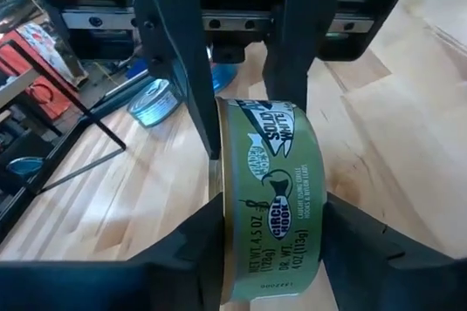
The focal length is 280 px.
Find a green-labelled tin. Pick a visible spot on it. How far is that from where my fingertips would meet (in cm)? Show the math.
Where the fingertips would meet: pixel (276, 205), depth: about 11.0 cm
Green-labelled tin: pixel (274, 179), depth: about 9.0 cm
Forward = object depth - fingertip depth = 9.0 - 11.0 = -2.0 cm
Right of the fingertips: about -0.2 cm
Down from the fingertips: about -1.2 cm
Straight-line distance = sqrt(forward^2 + right^2 + down^2) = sqrt((-2.0)^2 + (-0.2)^2 + (-1.2)^2) = 2.3 cm
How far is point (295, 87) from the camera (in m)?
0.130
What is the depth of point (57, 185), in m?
0.450
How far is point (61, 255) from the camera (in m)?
0.293
